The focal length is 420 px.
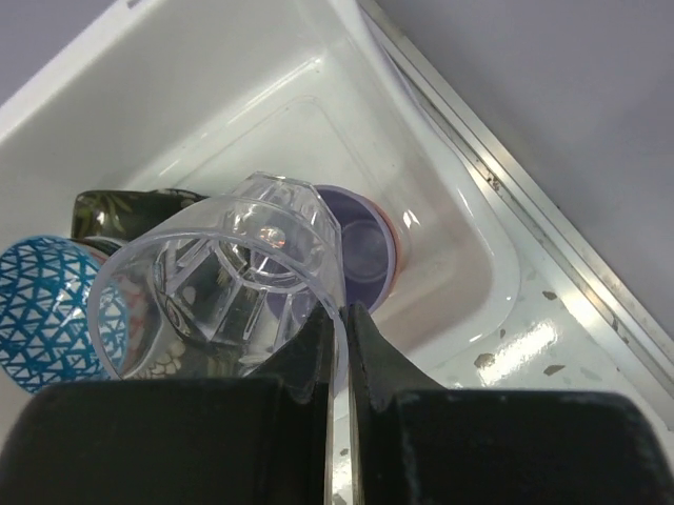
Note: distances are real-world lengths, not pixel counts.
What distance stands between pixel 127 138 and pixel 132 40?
0.11m

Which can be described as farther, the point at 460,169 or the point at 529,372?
the point at 529,372

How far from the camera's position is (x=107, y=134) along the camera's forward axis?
0.36 metres

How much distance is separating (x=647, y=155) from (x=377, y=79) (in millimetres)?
158

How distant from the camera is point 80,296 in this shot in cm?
31.1

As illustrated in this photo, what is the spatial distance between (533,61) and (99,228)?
393 millimetres

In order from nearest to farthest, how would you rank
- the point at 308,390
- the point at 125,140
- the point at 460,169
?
the point at 308,390, the point at 460,169, the point at 125,140

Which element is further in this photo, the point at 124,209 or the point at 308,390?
the point at 124,209

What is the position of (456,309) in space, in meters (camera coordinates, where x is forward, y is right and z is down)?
(0.254, 0.068, 0.031)

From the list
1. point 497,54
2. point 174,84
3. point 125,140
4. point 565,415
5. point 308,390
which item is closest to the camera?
point 565,415

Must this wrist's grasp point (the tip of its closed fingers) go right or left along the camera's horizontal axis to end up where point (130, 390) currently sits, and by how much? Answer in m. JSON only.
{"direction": "left", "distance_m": 0.016}

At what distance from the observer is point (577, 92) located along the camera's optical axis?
0.778 ft

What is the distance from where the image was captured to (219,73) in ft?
1.19

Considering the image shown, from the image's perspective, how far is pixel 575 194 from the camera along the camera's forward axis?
1.094ft

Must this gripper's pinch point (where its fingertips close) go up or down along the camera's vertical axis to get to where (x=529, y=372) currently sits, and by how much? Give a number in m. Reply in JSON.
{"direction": "down", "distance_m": 0.086}

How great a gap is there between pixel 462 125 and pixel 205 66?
229 mm

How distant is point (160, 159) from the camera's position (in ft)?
1.41

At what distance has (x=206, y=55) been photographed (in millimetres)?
336

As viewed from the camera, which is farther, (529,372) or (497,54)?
(529,372)

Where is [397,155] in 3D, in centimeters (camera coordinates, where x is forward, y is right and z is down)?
(38.5, 4.8, -9.6)

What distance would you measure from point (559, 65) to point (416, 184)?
6.45 inches

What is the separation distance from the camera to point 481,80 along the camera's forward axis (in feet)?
1.10

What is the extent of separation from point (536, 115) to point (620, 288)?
18.9 cm

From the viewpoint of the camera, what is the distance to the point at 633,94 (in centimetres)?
20.2

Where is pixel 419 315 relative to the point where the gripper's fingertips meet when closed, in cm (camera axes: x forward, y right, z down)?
(24.2, 7.1, 3.5)

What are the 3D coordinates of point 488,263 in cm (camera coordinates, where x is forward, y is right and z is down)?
(24.1, 8.3, 0.3)

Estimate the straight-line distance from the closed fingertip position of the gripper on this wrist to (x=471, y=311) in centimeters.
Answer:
12.1
